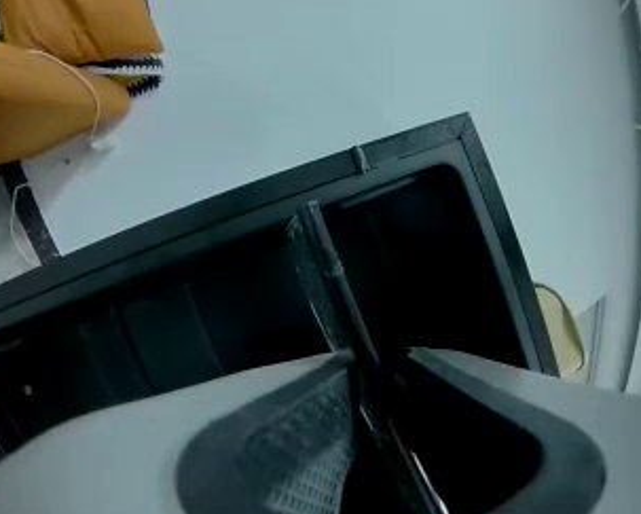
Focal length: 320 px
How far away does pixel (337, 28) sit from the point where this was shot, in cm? Approximately 75.5 centimeters.
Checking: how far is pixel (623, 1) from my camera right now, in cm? Approximately 80.7 centimeters.
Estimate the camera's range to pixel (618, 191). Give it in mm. Approximately 1195 millimeters.
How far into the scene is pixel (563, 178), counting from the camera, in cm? Approximately 107.8 centimeters.
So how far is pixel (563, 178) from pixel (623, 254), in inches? Approximately 34.0 inches.
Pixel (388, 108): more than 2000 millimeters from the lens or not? No.
